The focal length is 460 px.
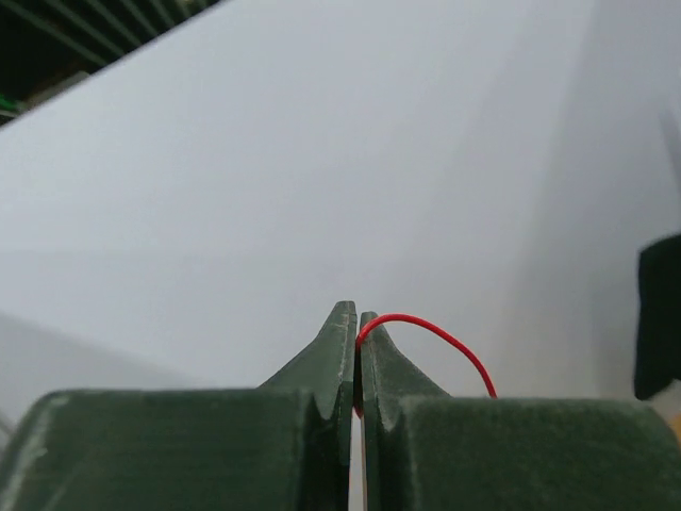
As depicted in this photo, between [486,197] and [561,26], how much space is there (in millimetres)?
260

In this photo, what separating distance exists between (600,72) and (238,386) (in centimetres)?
69.6

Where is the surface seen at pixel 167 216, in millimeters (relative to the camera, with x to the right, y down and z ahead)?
(-222, -50, 602)

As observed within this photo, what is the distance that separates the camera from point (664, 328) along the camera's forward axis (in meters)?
0.588

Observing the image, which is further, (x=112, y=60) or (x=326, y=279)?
(x=112, y=60)

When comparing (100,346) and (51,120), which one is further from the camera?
(100,346)

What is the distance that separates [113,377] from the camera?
24.73 inches

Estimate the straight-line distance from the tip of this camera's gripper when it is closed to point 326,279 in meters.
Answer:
0.503

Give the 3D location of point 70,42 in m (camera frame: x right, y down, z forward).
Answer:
(-1.618, -1.281, 2.817)

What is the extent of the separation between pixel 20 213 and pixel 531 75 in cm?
69.6

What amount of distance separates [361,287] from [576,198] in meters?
0.358

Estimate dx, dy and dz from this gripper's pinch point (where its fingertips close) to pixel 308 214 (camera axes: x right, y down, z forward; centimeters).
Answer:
(-5.0, -7.6, 48.2)

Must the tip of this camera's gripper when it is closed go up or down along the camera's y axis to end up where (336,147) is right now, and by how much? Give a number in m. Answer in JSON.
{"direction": "up", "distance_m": 0.165}

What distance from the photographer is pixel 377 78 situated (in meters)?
0.611

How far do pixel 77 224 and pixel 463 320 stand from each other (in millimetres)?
547

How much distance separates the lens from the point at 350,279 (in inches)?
25.87

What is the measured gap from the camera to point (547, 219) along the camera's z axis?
0.686 meters

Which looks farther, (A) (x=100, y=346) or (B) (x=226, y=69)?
(A) (x=100, y=346)

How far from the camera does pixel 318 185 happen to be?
0.626 meters

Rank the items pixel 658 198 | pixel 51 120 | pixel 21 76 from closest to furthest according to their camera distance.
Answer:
pixel 51 120
pixel 658 198
pixel 21 76

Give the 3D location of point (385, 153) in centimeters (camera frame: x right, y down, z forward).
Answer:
(6.3, -14.0, 63.1)

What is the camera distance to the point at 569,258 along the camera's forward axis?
0.704 metres

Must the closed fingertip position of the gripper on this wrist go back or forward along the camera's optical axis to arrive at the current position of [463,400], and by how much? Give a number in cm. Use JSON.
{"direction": "back", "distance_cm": 11.5}

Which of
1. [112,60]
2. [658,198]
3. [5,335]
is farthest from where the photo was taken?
[112,60]

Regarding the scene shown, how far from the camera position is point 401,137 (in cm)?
63.1

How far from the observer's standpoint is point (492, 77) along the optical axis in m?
0.634

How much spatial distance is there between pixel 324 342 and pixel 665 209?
809mm
